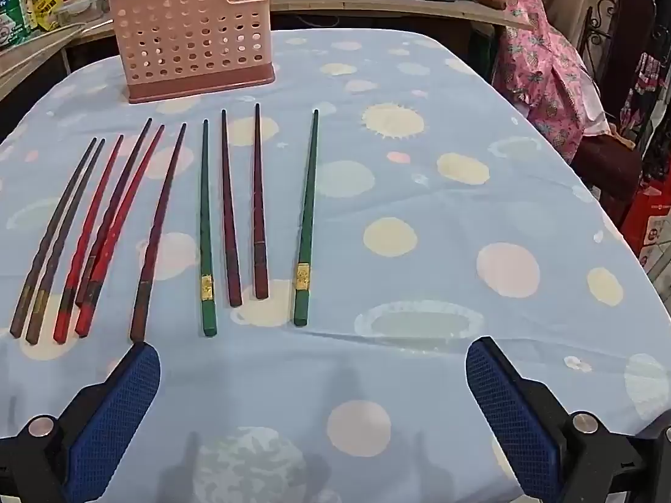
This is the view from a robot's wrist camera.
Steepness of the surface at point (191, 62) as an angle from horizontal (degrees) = 89
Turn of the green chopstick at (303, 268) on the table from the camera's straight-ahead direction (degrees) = 2
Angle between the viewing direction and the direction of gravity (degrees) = 42
